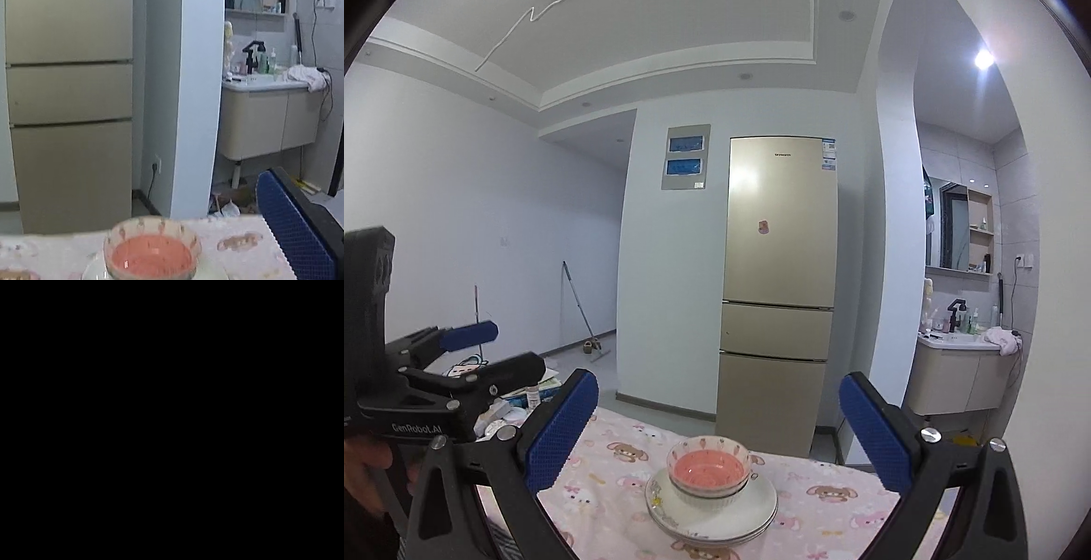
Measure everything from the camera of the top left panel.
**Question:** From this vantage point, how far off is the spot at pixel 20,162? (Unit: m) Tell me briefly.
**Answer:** Depth: 1.26m.

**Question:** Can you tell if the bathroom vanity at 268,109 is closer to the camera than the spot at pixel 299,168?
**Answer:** Yes.

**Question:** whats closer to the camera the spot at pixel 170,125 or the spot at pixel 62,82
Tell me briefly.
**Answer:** Closer: the spot at pixel 62,82

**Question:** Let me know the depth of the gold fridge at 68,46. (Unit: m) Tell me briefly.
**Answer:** Looks like 1.19m.

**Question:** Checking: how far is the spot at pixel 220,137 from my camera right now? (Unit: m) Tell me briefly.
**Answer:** 1.88m from the camera.

